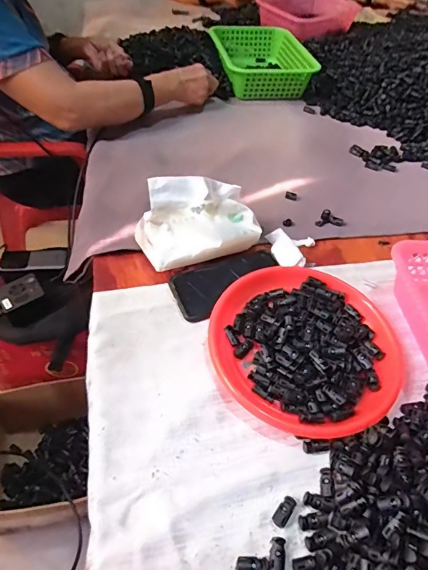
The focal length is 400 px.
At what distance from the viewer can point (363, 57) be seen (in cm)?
105.8

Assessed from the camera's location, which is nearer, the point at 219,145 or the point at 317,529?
the point at 317,529

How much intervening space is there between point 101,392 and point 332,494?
262mm

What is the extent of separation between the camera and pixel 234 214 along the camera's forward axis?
0.586 m

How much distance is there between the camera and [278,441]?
1.410 ft

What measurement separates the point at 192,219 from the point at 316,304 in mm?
201

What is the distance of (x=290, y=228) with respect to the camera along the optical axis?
2.127ft

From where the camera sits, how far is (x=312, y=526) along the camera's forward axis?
37.5cm

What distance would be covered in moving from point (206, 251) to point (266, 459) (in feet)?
0.899

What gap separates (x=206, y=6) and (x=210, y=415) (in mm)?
1431

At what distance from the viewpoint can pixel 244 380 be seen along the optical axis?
0.466m

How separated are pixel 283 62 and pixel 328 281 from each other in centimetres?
80.5

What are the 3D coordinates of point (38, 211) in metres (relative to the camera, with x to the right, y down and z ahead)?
(-0.409, -0.171, 0.942)

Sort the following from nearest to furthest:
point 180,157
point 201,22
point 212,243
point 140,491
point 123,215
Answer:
1. point 140,491
2. point 212,243
3. point 123,215
4. point 180,157
5. point 201,22

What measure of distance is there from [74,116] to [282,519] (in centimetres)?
67.7

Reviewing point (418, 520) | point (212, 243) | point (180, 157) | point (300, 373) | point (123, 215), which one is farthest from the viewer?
point (180, 157)

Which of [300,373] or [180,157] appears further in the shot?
[180,157]

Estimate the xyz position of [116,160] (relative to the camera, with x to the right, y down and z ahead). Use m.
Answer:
(-0.173, -0.219, 0.714)

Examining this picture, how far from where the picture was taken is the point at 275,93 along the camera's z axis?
0.937m

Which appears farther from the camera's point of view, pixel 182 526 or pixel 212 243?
pixel 212 243

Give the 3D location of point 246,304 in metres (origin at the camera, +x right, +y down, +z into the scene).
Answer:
(0.043, 0.025, 0.530)

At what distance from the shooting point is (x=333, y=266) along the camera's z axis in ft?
1.993

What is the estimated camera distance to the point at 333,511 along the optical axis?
38.3cm
